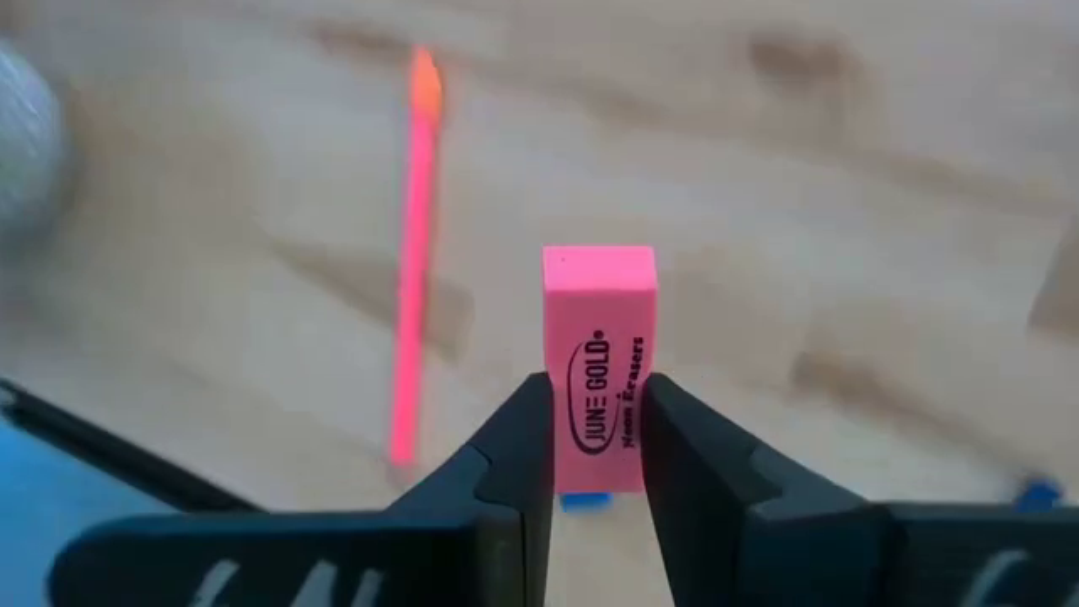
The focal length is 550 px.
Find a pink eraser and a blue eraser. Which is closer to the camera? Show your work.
Pink eraser: pixel (597, 277), depth: about 9.4 cm
Blue eraser: pixel (1039, 496), depth: about 18.1 cm
Compare the depths: 9.4 < 18.1
Closer to the camera: pink eraser
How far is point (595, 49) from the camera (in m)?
0.211
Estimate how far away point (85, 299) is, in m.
0.279
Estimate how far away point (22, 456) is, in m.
0.292
